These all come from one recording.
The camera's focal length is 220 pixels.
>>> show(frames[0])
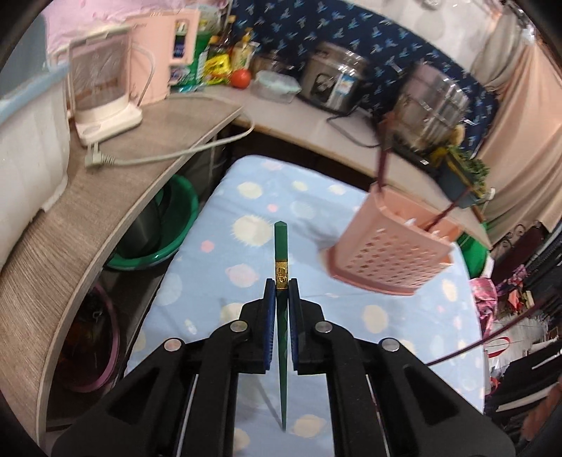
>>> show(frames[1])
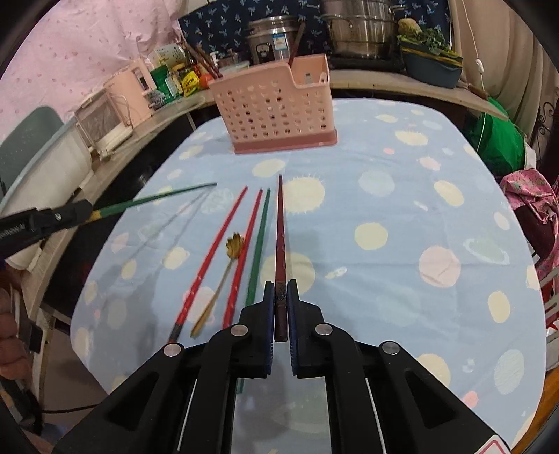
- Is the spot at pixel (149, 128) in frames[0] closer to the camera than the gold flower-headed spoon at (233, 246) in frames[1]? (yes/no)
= No
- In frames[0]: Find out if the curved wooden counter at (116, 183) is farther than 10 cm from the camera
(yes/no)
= Yes
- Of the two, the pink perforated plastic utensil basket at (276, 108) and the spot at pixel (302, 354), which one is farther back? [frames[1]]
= pink perforated plastic utensil basket at (276, 108)
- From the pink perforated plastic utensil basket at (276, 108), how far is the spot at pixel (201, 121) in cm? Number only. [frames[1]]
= 60.8
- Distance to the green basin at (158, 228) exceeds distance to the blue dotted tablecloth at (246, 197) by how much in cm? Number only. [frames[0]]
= 13.7
